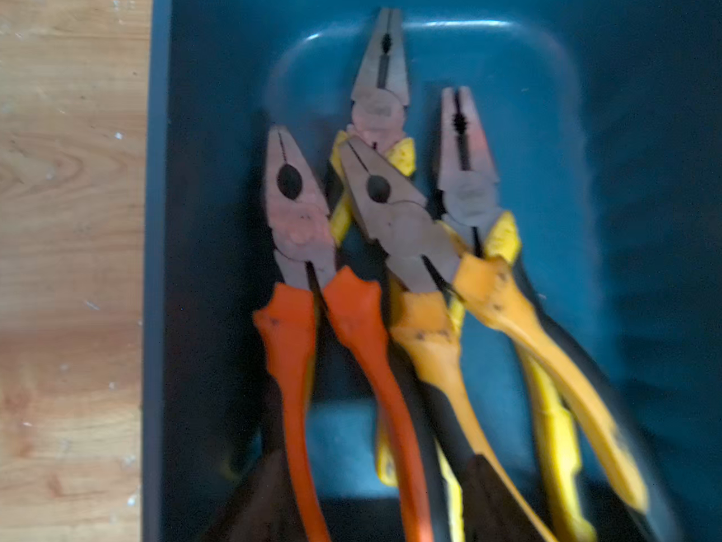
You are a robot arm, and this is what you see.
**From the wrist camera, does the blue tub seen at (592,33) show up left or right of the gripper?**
right

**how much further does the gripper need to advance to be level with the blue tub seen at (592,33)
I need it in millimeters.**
106 mm

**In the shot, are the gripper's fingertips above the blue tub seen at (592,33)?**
no

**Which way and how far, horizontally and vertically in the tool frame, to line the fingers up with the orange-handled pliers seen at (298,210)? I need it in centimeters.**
2.3 cm to the left / 4.3 cm up

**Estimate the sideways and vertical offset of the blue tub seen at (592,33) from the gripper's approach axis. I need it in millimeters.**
89 mm to the right / 96 mm up

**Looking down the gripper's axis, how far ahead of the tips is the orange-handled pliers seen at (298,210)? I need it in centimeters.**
6.3 cm

